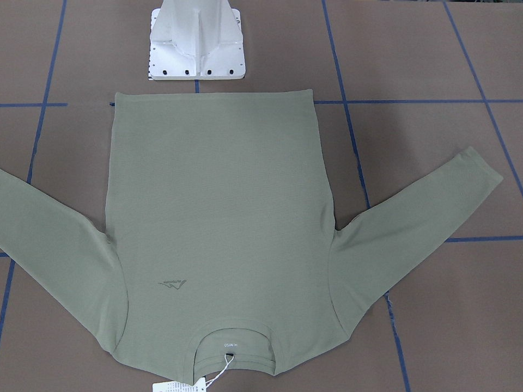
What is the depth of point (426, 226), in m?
0.877
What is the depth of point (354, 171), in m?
0.933
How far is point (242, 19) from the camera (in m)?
1.118
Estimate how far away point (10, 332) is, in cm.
74.8
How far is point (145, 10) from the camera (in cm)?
112.9
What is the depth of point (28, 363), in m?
0.723
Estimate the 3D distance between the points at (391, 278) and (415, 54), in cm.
70.2
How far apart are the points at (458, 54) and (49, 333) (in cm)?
131.2
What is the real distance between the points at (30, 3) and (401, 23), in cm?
112.8
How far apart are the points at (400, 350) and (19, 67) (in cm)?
115.8
